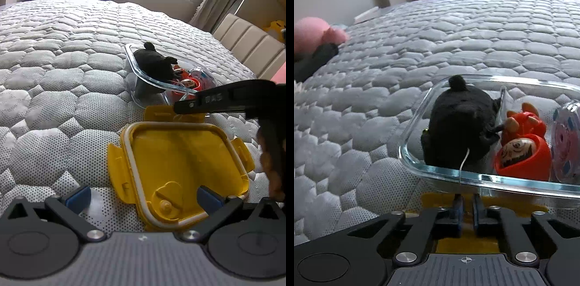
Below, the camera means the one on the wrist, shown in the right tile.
[request] How far is the spot at pixel x=471, y=53 from me, looking through this camera? Tell me briefly.
[reply] Somewhere near 38.3 cm.
[request] Relative to the spot at pixel x=411, y=126, how far back does the spot at pixel x=340, y=122 sit? Tell me briefly.
[reply] Approximately 13.9 cm.
[request] distance from camera to the spot at pixel x=398, y=52? Answer in a sentence.
[reply] It's about 47.8 cm away.
[request] Which is further into the scene, the spot at pixel x=397, y=176 or the spot at pixel x=539, y=265? Answer in a sentence.
[reply] The spot at pixel x=397, y=176 is more distant.
